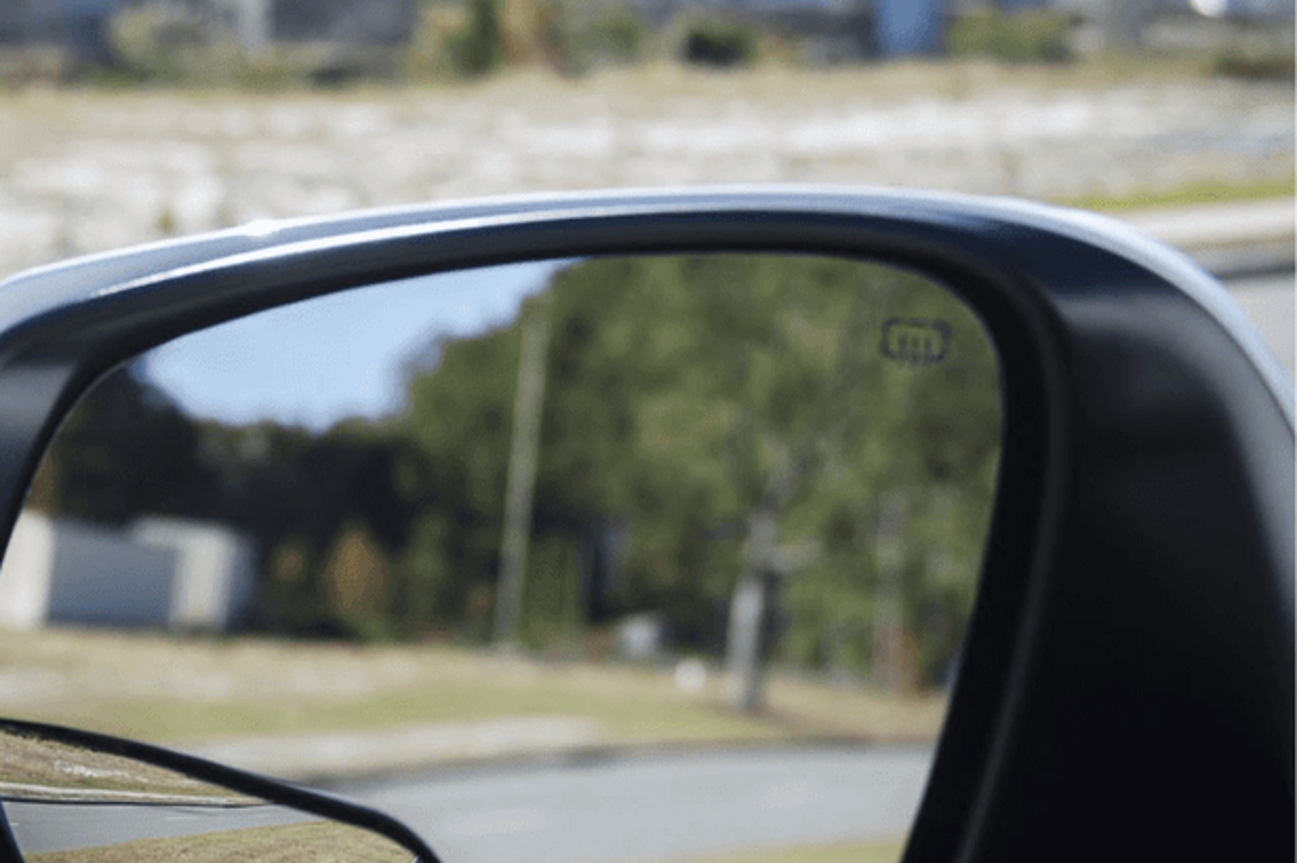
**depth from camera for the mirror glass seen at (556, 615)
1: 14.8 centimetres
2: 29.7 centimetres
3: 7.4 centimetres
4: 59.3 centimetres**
4

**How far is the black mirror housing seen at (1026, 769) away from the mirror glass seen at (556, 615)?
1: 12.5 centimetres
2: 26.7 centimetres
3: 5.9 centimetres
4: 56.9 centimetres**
1

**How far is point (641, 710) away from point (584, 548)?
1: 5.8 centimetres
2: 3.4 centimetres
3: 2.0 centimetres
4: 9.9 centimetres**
2

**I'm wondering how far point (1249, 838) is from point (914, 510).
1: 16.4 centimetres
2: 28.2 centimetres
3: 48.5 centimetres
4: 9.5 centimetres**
4

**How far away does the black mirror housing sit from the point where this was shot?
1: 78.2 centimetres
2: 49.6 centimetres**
2

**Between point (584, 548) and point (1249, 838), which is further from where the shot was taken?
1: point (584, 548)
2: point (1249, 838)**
1

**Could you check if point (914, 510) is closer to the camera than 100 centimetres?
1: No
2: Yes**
2

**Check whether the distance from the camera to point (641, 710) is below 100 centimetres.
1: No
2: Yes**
2

